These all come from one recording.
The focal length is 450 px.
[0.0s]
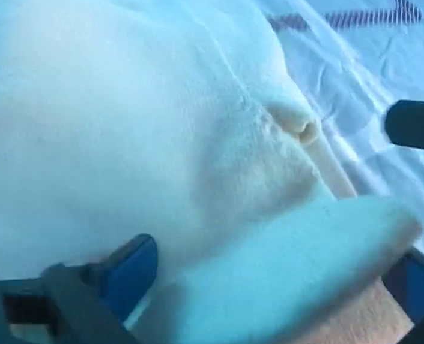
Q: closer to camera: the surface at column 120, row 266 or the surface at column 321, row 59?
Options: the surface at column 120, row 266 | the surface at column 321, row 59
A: the surface at column 120, row 266
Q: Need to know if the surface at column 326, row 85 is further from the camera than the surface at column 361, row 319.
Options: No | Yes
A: Yes
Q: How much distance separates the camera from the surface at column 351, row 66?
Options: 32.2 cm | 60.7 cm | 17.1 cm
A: 32.2 cm
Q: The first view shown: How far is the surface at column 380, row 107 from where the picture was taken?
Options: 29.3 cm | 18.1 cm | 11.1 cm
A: 29.3 cm
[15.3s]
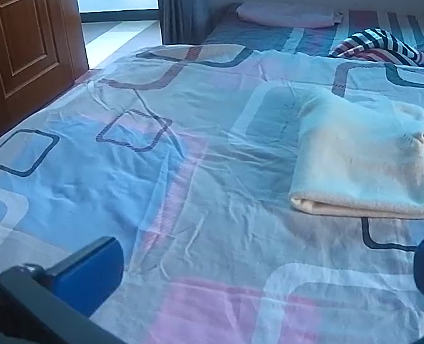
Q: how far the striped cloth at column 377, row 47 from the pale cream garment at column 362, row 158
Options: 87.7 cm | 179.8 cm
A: 87.7 cm
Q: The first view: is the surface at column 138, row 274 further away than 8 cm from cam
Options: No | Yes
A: Yes
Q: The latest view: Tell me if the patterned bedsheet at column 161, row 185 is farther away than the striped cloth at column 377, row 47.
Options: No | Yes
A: No
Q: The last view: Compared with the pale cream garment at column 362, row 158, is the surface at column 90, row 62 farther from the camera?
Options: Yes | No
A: Yes
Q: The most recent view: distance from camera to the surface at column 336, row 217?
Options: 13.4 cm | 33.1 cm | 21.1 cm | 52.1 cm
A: 52.1 cm
